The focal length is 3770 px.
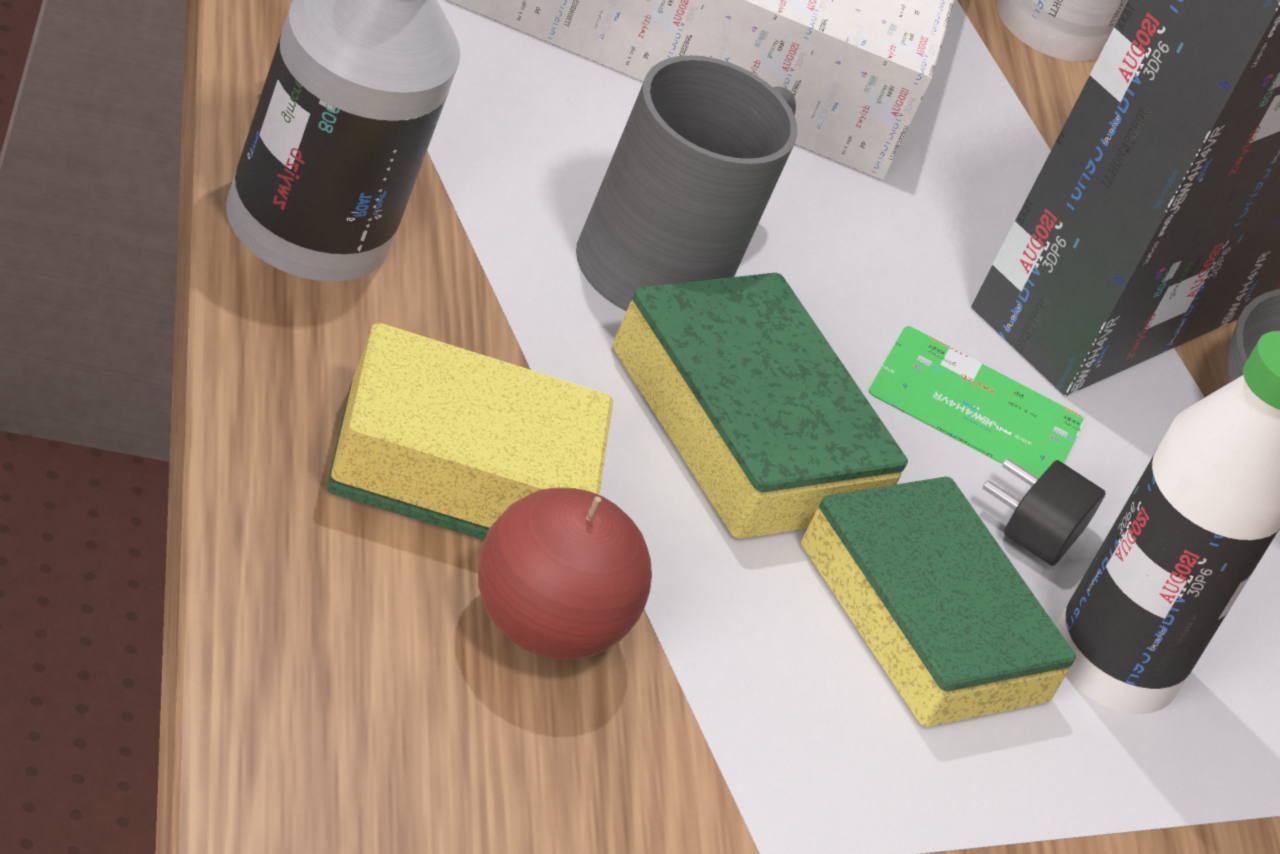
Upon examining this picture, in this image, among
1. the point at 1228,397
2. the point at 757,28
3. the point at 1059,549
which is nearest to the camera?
the point at 1228,397

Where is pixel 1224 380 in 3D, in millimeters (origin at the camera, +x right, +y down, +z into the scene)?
(256, -20, 1649)

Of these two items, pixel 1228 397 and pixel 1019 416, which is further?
pixel 1019 416

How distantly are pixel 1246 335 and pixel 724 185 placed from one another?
0.267 m

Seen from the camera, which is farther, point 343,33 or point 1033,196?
point 1033,196

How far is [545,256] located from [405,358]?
0.479 feet

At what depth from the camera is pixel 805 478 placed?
1.460 metres

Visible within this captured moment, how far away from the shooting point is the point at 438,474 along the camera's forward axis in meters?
1.404

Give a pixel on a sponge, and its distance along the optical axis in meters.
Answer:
(754, 399), 1.483 meters

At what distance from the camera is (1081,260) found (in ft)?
5.162

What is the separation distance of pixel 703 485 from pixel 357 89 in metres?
0.207

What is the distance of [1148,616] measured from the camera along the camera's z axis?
4.720 ft

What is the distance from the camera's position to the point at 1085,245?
1.569 metres

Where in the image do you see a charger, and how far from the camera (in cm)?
(1049, 509), 150.8 cm

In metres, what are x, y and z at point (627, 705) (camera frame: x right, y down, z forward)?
(-0.005, 0.103, 1.388)

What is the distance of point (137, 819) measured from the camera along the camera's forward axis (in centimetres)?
221.0

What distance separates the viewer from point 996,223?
66.03 inches

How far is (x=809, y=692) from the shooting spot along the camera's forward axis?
4.669 feet

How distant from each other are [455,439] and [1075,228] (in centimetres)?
31.2
